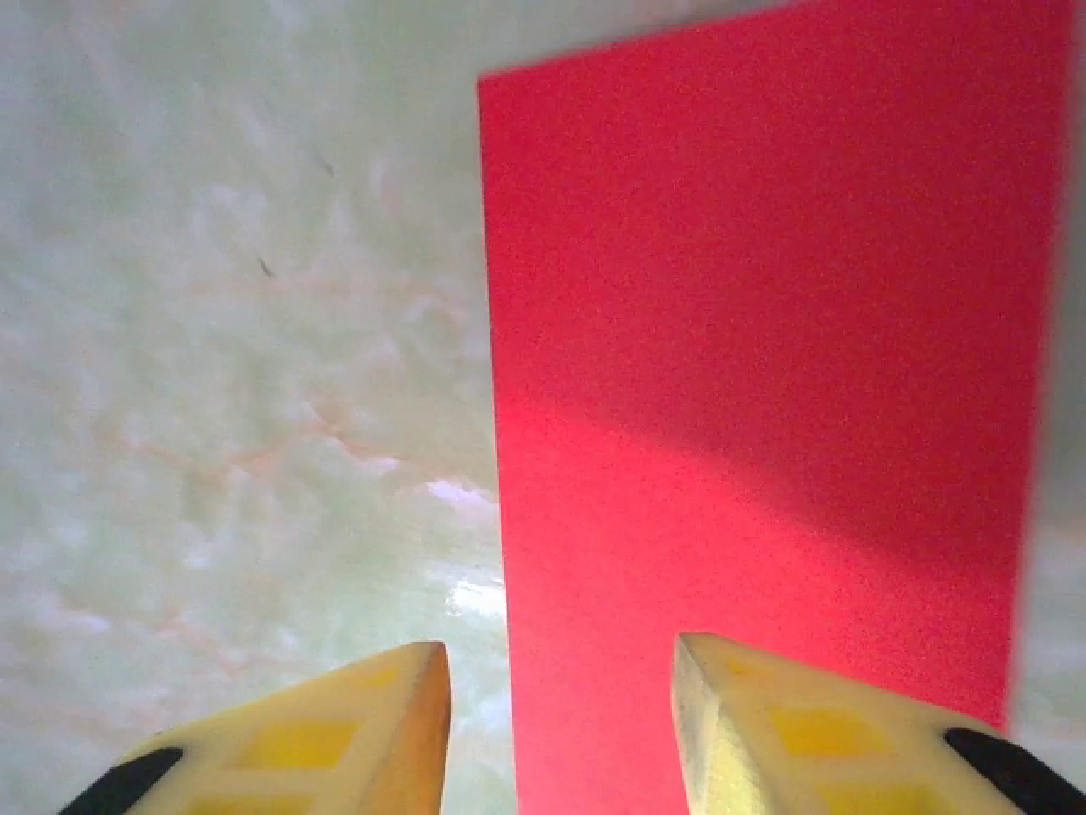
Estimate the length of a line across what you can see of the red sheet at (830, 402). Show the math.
True span ≈ 9.8 cm
Endpoints: (497, 420), (1036, 392)
Span in the image = sqrt((1036 - 497)^2 + (420 - 392)^2) = 540 px
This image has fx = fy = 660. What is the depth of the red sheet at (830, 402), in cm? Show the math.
Depth = focal length * true span / span in the image = 660 * 9.8 / 540 = 12.0 cm
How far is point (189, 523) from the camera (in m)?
0.19
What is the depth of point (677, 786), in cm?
14.6
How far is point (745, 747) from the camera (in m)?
0.06
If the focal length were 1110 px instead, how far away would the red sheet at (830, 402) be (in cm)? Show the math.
Depth = focal length * true span / span in the image = 1110 * 9.8 / 540 = 20.1 cm
